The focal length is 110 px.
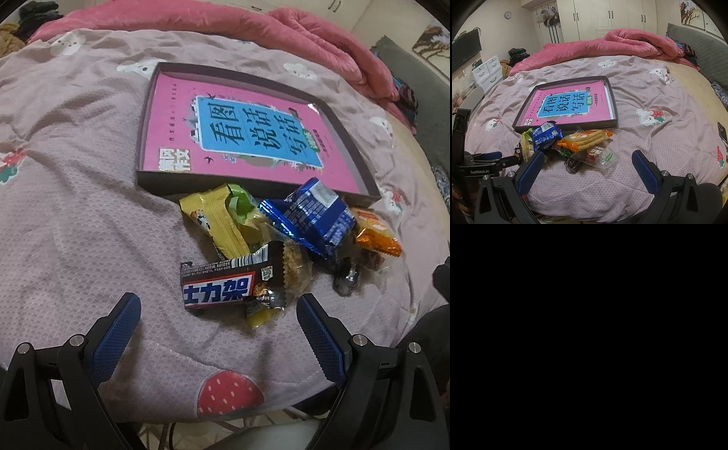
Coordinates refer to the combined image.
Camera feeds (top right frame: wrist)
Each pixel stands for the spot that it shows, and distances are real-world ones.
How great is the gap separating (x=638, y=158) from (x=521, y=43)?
10.101 feet

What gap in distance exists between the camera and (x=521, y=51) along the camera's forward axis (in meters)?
1.520

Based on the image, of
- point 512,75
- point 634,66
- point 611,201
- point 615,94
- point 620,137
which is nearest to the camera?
point 611,201

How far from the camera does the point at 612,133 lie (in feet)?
0.732

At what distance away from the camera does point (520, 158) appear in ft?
0.615

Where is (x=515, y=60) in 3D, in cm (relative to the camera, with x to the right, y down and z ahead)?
(-137.3, -113.6, 140.0)

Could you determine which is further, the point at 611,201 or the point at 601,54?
the point at 601,54

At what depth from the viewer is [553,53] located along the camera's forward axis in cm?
67.5

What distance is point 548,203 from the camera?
0.509 ft

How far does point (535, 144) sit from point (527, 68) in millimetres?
708

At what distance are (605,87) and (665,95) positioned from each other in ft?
0.752

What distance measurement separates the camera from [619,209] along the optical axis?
0.445 ft

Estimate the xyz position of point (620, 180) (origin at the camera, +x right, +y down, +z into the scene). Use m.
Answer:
(0.059, 0.109, 0.167)

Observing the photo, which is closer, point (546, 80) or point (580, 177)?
point (580, 177)

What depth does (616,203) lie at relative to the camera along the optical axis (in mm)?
143

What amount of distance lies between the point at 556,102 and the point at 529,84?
0.250 metres

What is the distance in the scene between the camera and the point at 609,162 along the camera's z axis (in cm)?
18.8
